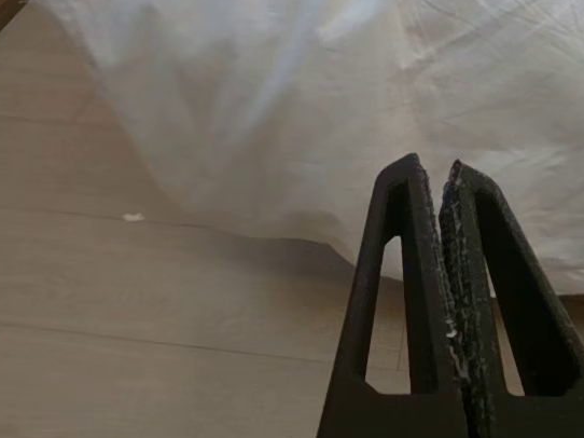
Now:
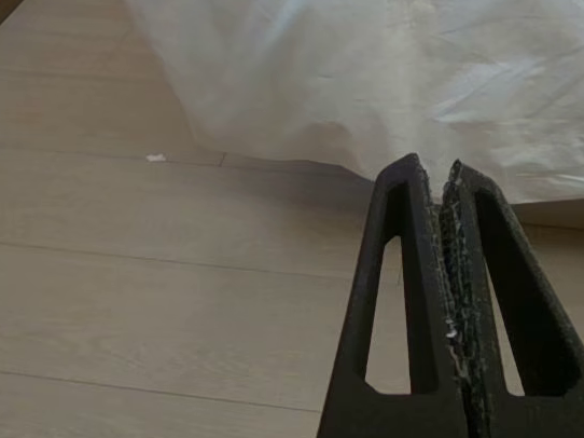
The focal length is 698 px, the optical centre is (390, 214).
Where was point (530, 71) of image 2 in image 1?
[550, 161]
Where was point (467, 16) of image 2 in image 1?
[476, 99]
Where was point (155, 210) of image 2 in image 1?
[131, 280]
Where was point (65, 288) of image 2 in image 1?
[28, 374]
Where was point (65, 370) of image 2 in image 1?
out of view
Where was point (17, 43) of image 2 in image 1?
out of view
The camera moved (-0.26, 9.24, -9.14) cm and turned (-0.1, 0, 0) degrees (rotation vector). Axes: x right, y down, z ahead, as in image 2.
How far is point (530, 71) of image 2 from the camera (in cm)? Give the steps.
Match in image 1: (550, 161)
Lens distortion: small
With the camera's turn undone = (550, 161) rotated by (0.1, 0, 0) degrees = (550, 160)
Parallax in y = 160 - 71 = 89 px
Pixels from centre = 160 - 214 = -54 px
Depth = (focal length · move down - pixels from centre · move ahead) / parallax = (698 · 9.24 - (-54) · (-9.14)) / 89 = (6449.52 - 493.56) / 89 = 5955.96 / 89 = 66.9 cm
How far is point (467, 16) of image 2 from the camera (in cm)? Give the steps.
Match in image 1: (476, 99)
Lens distortion: small
With the camera's turn undone = (476, 99) rotated by (0.1, 0, 0) degrees = (476, 98)
Parallax in y = 98 - 16 = 82 px
Pixels from centre = 98 - 214 = -116 px
Depth = (focal length · move down - pixels from centre · move ahead) / parallax = (698 · 9.24 - (-116) · (-9.14)) / 82 = (6449.52 - 1060.24) / 82 = 5389.28 / 82 = 65.7 cm
